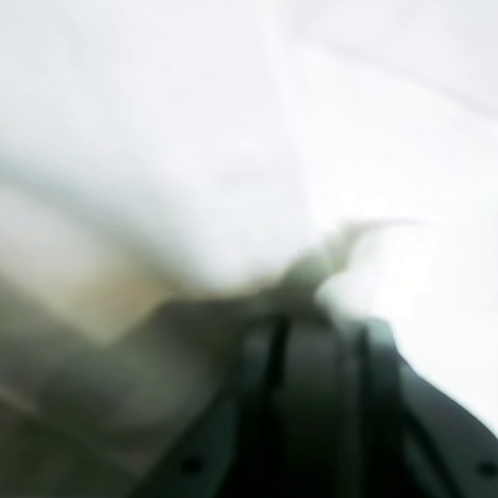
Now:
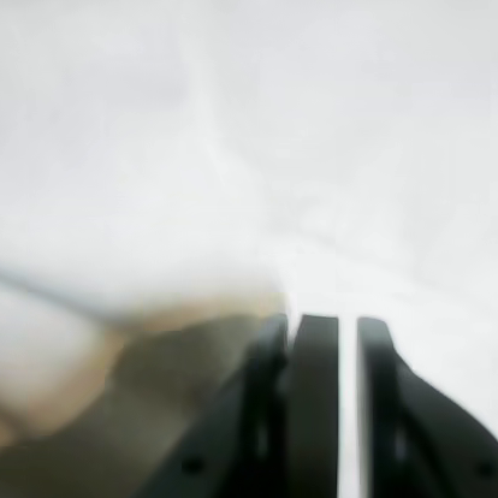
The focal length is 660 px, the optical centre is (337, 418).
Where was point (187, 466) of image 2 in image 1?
on the gripper
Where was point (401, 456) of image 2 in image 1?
on the gripper
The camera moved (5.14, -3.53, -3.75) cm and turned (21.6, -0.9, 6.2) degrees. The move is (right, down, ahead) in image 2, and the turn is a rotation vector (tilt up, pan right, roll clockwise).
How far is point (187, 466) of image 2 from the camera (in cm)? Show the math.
Same point in image 1: it moves with the camera, so can't triangulate
Depth by eye ≈ 8.5 cm
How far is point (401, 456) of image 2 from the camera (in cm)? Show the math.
Same point in image 1: it moves with the camera, so can't triangulate
Depth by eye ≈ 9.1 cm
